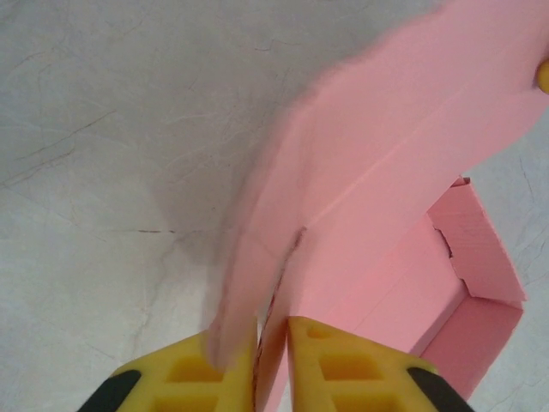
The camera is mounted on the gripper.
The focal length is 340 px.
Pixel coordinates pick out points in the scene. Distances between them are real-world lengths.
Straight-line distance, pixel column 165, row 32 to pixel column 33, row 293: 14.1cm.
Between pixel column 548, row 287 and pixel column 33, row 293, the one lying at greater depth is pixel column 548, row 287.
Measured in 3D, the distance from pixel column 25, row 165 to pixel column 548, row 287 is 41.8cm.
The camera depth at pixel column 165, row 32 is 17.4cm.
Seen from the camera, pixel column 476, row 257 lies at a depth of 23.5cm.
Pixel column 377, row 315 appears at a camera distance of 22.4cm.
